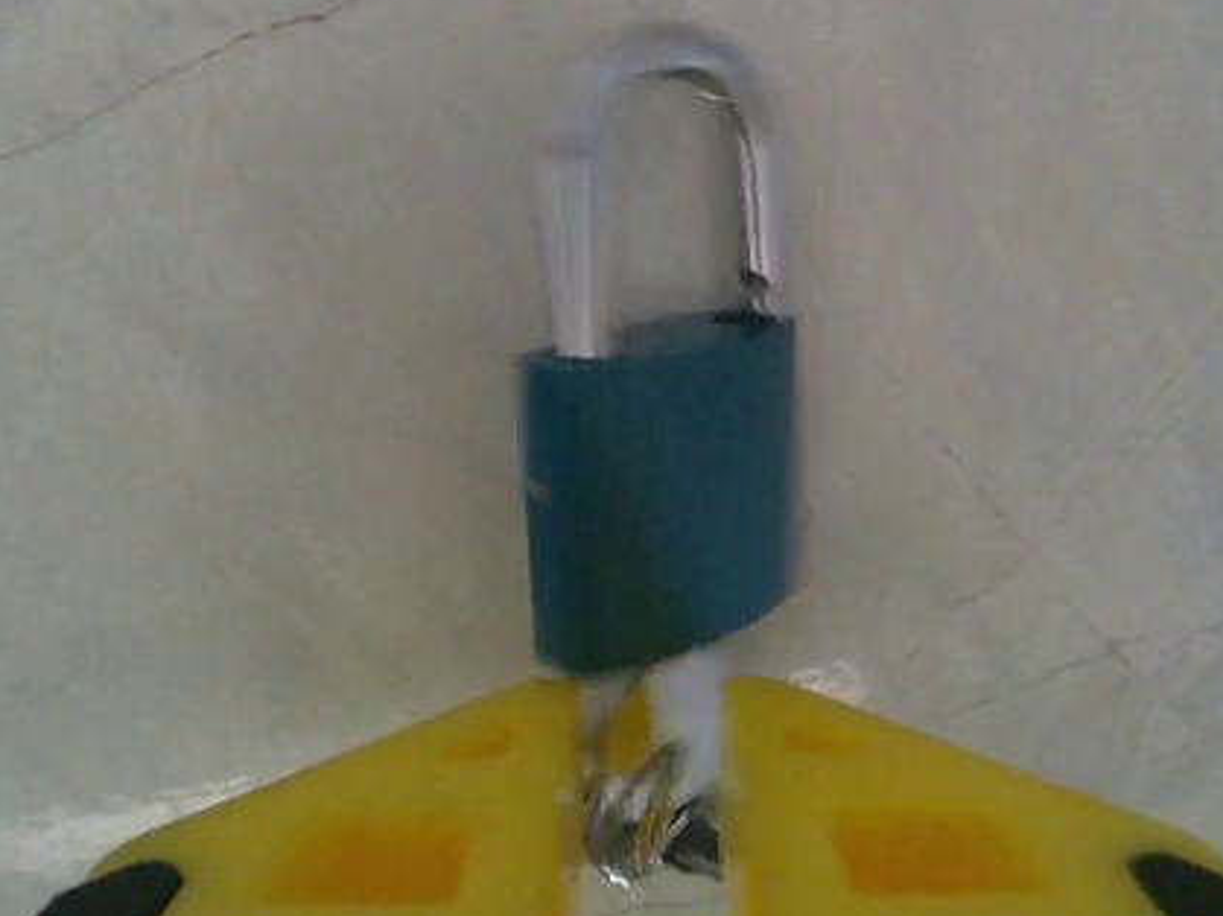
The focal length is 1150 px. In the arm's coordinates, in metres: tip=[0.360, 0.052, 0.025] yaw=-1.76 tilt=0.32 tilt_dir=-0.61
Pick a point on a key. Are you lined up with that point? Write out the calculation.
Key: at (634, 824)
Where the gripper would land: (641, 709)
Offset right in the picture ≈ -0.001 m
Offset up in the picture ≈ -0.010 m
Picture right, in the arm's axes = (cos(yaw), sin(yaw)) = (cos(-1.76), sin(-1.76)) = (-0.188, -0.982)
Picture up, in the arm's axes = (-sin(yaw), cos(yaw)) = (0.982, -0.188)
Move = offset right * picture right + offset up * picture up = -0.001 * (-0.188, -0.982) + (-0.010) * (0.982, -0.188) = (-0.010, 0.003) m
New position = tip + move = (0.360, 0.052) + (-0.010, 0.003) = (0.350, 0.055) m
Distance to move = sqrt((-0.010)^2 + 0.003^2) = 0.010 m
Lined up (within 0.02 m)? 0.010 < 0.02, so yes
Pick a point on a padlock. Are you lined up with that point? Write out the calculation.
Padlock: at (658, 494)
Where the gripper would land: (641, 709)
Offset right in the picture ≈ 0.001 m
Offset up in the picture ≈ 0.021 m
Picture right, in the arm's axes = (cos(yaw), sin(yaw)) = (cos(-1.76), sin(-1.76)) = (-0.188, -0.982)
Picture up, in the arm's axes = (-sin(yaw), cos(yaw)) = (0.982, -0.188)
Move = offset right * picture right + offset up * picture up = 0.001 * (-0.188, -0.982) + 0.021 * (0.982, -0.188) = (0.020, -0.005) m
New position = tip + move = (0.360, 0.052) + (0.020, -0.005) = (0.380, 0.047) m
Distance to move = sqrt(0.020^2 + (-0.005)^2) = 0.021 m
Lined up (within 0.02 m)? 0.021 >= 0.02, so no
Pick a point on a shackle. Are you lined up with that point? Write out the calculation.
Shackle: at (661, 71)
Where the gripper would land: (641, 709)
Offset right in the picture ≈ 0.003 m
Offset up in the picture ≈ 0.054 m
Picture right, in the arm's axes = (cos(yaw), sin(yaw)) = (cos(-1.76), sin(-1.76)) = (-0.188, -0.982)
Picture up, in the arm's axes = (-sin(yaw), cos(yaw)) = (0.982, -0.188)
Move = offset right * picture right + offset up * picture up = 0.003 * (-0.188, -0.982) + 0.054 * (0.982, -0.188) = (0.052, -0.013) m
New position = tip + move = (0.360, 0.052) + (0.052, -0.013) = (0.412, 0.039) m
Distance to move = sqrt(0.052^2 + (-0.013)^2) = 0.054 m
Lined up (within 0.02 m)? 0.054 >= 0.02, so no
